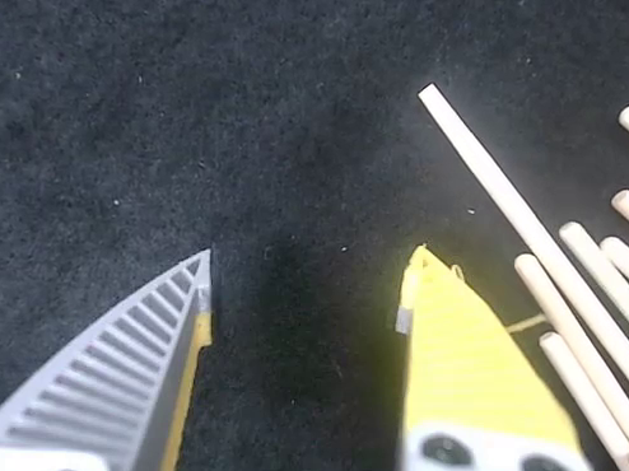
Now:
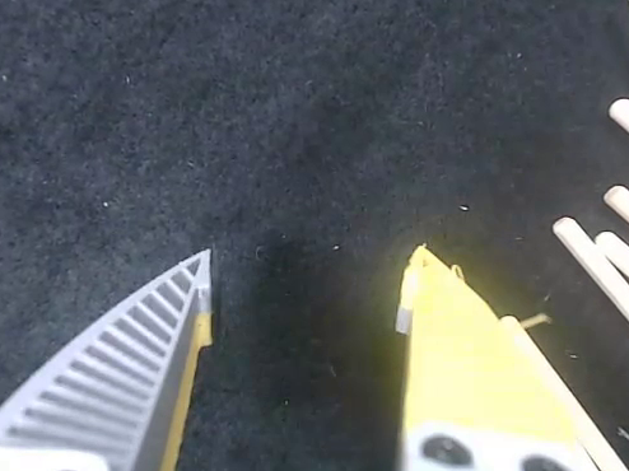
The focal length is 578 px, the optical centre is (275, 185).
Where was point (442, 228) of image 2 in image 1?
[450, 231]
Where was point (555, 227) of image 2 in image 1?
[561, 231]
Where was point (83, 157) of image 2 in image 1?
[95, 155]
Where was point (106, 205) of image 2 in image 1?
[117, 203]
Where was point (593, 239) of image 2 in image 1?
[599, 244]
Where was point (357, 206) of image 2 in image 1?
[365, 208]
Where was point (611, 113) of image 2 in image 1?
[621, 120]
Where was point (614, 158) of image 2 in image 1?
[622, 164]
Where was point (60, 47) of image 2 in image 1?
[74, 46]
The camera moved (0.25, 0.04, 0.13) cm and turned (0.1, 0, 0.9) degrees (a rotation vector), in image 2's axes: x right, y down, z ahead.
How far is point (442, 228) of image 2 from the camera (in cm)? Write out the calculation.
In image 1: (450, 231)
Lens distortion: small
Without the rotation = (450, 231) rotated by (-0.1, 0, -0.9) degrees = (451, 229)
Disparity in x = 451 − 442 = 9 px, too small to triangulate
Depth ≈ 14.7 cm
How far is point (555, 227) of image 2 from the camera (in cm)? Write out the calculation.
In image 1: (561, 231)
Lens distortion: small
Without the rotation = (561, 231) rotated by (-0.1, 0, -0.9) degrees = (562, 228)
Disparity in x = 562 − 555 = 7 px, too small to triangulate
Depth ≈ 14.7 cm
